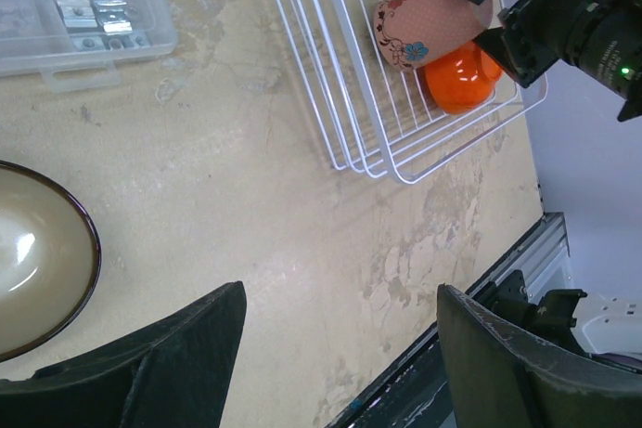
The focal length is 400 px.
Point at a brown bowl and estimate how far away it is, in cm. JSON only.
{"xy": [31, 240], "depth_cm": 26.6}
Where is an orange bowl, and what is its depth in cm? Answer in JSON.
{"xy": [462, 75], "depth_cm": 47.3}
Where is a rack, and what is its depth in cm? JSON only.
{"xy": [385, 151], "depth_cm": 33.3}
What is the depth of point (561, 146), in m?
0.74
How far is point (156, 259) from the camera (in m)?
0.32
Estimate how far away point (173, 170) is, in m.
0.33
